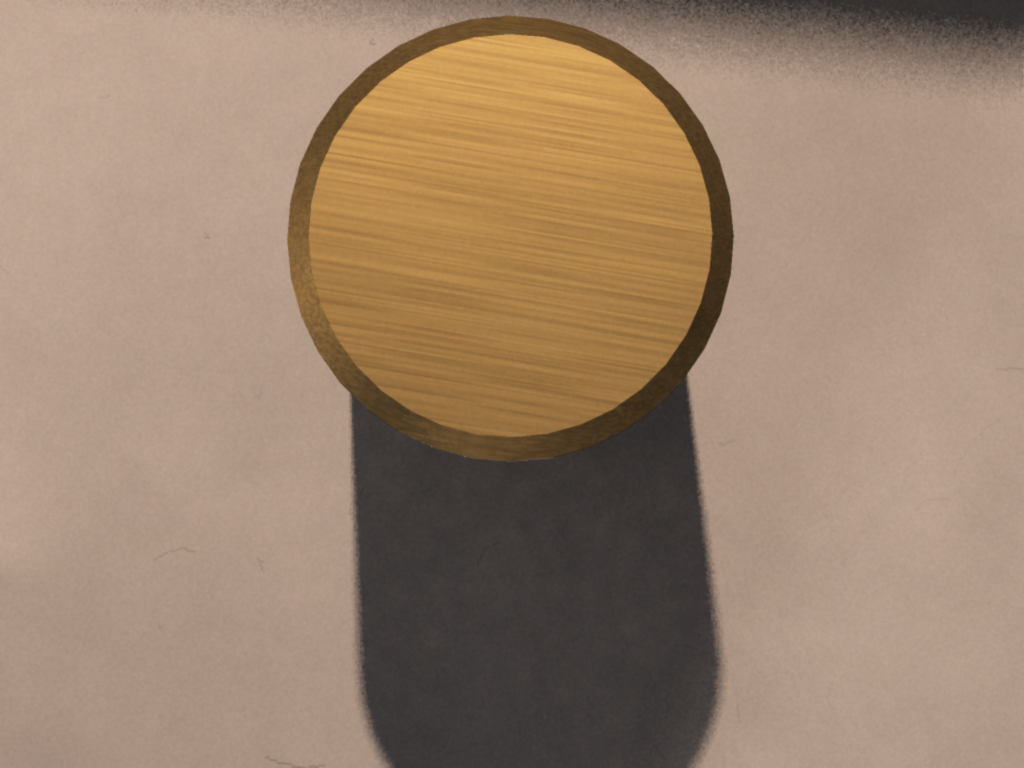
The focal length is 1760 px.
(1) Length of the straight line joining the point at column 389, row 253 and the can @ column 510, row 238?
Solution: 2.0 cm
(2) How far from the camera would you say the can @ column 510, row 238 is?
Solution: 28.7 cm
(3) From the camera's point of view, is the point at column 387, row 403 or the point at column 882, row 661 farther away?
Solution: the point at column 882, row 661
(4) Which of the point at column 355, row 118 and the point at column 637, row 40 is at the greater distance from the camera?
Solution: the point at column 637, row 40
(5) From the camera, how far is the point at column 610, row 88?
Solution: 28.8 cm
(6) does the point at column 389, row 253 exceed 55 cm in distance from the camera
Solution: nope
